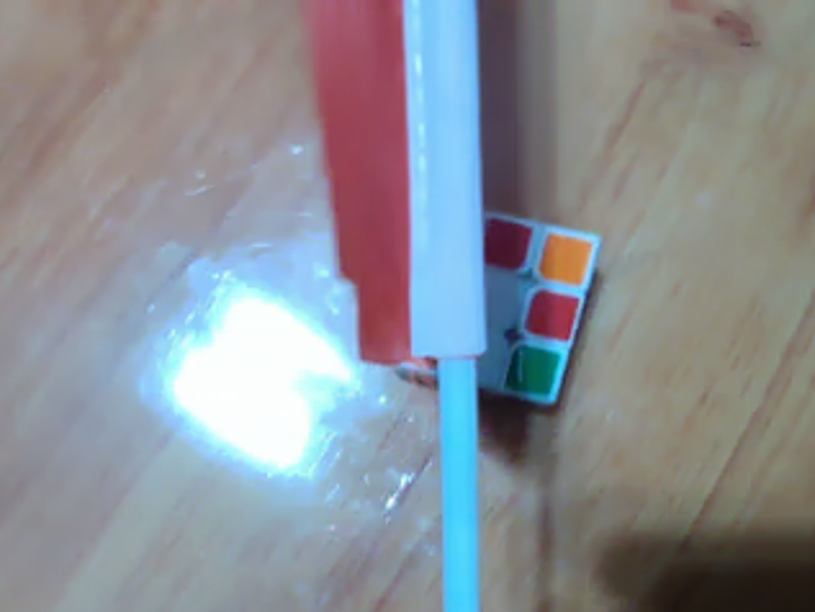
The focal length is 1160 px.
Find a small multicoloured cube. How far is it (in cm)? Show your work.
Location: (541, 255)
Edges: (511, 395), (545, 224)
Apparent size = √((545 - 511)² + (395 - 224)²) = 174 px
True size ≈ 5.5 cm
Depth = focal length · true size / apparent size = 1160 · 5.5 / 174 = 36.7 cm
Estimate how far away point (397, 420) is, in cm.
43.3
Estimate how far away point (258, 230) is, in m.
0.44
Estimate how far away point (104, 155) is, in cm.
44.4
